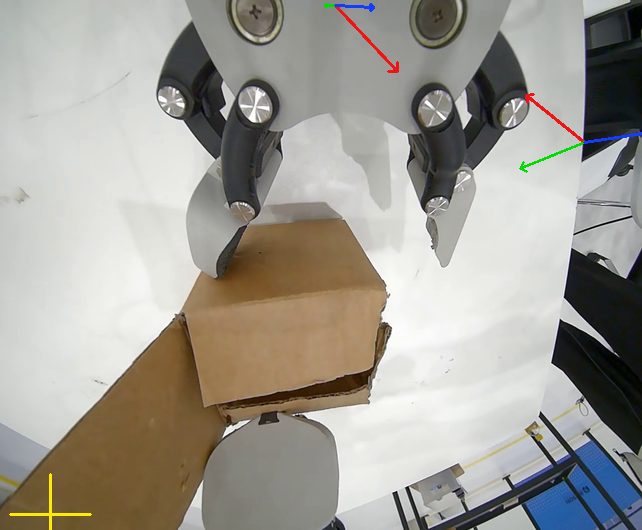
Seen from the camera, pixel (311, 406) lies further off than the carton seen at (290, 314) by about 3.0 centimetres.
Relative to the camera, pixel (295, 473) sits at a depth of 9.7 centimetres.
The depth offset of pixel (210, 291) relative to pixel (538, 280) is -15.5 centimetres.
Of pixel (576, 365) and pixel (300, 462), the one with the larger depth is pixel (576, 365).
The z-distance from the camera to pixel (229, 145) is 6.5 centimetres.
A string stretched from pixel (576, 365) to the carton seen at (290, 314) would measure 89.0 centimetres.
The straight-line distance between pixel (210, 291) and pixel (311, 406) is 8.1 centimetres.
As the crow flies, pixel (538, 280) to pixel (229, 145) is 30.5 centimetres.
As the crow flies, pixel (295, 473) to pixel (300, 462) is 0.4 centimetres.
